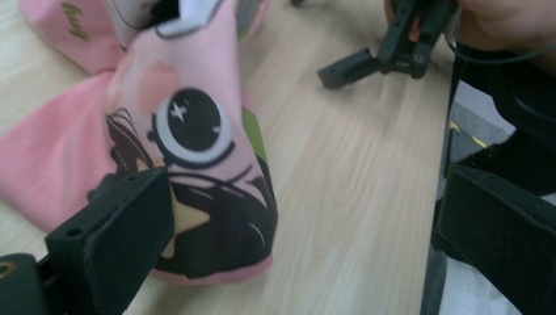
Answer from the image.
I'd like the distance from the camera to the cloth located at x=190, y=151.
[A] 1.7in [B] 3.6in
[B] 3.6in
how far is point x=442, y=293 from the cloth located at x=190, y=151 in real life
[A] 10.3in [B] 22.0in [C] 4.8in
[A] 10.3in
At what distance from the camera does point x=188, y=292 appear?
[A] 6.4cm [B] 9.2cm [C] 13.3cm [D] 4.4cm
[C] 13.3cm
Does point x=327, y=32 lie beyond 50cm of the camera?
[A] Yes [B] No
[B] No
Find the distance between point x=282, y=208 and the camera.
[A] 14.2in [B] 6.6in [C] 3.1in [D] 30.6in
[B] 6.6in
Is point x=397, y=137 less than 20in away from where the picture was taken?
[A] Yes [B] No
[A] Yes
